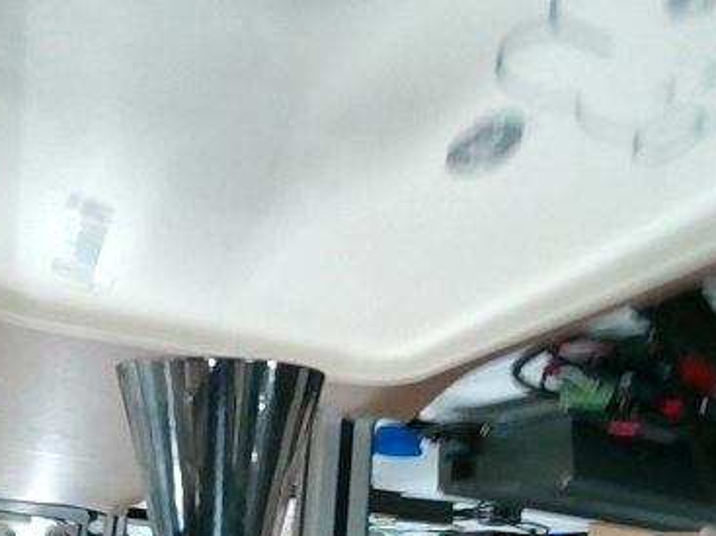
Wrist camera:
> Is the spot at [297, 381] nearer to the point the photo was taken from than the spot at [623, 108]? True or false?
true
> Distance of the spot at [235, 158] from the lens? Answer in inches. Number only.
8.9
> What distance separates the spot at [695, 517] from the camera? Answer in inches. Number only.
20.5
